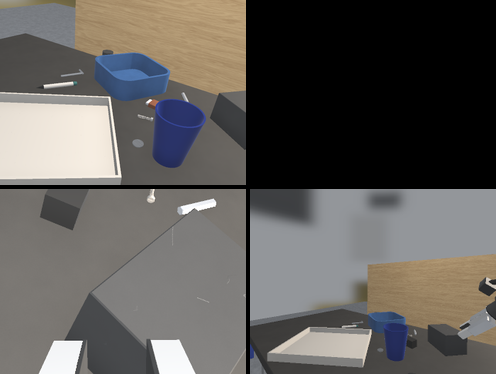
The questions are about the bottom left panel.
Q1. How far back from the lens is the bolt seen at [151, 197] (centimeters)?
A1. 33.9 cm.

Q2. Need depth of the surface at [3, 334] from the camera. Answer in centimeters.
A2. 23.5 cm.

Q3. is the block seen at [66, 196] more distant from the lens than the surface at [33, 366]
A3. Yep.

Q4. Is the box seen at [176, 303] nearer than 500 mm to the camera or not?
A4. Yep.

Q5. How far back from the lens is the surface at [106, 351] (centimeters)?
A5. 21.2 cm.

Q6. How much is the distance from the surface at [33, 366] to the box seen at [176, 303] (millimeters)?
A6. 99 mm.

